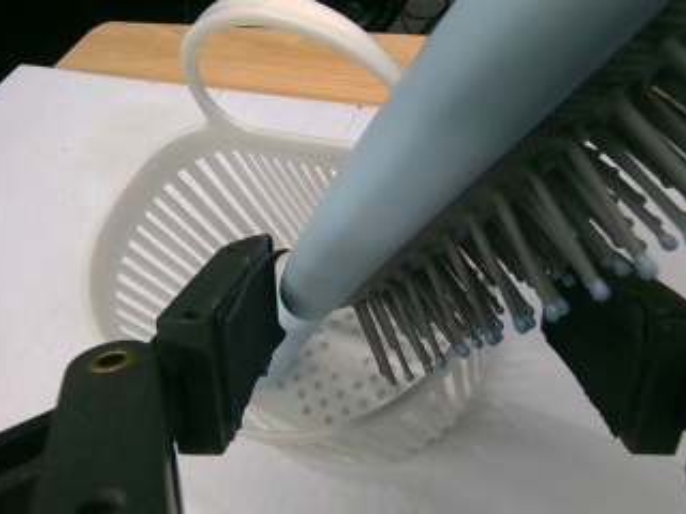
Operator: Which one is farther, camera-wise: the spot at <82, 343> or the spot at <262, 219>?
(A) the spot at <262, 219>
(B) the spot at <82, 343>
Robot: B
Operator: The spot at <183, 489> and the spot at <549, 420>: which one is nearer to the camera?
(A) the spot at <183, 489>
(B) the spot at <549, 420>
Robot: B
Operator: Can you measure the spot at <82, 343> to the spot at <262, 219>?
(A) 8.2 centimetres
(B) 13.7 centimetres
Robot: B
